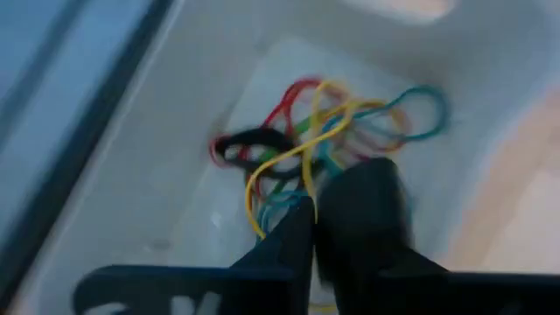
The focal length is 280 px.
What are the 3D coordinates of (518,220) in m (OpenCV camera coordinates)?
(0.128, 0.033, 0.152)

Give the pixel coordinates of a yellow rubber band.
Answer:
(249, 192)

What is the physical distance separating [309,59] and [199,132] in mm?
82

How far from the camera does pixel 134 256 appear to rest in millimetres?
152

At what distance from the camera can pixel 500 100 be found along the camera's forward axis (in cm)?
16.1

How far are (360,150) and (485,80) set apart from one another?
0.077 metres

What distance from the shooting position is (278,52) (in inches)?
7.14

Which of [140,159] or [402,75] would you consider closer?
[140,159]

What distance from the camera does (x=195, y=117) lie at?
151mm

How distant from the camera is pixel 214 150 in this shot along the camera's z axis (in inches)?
7.02

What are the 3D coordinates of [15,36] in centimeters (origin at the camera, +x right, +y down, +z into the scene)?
(-21.7, -10.1, 22.8)

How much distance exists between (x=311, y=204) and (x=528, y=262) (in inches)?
5.38

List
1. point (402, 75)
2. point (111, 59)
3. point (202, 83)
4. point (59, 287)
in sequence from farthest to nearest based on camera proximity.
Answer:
point (111, 59) > point (402, 75) > point (202, 83) > point (59, 287)

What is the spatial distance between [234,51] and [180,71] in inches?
1.65

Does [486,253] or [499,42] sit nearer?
[499,42]

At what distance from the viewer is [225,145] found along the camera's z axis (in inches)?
6.92

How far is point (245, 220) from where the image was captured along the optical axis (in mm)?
173

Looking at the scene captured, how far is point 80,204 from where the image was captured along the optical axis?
0.349 ft
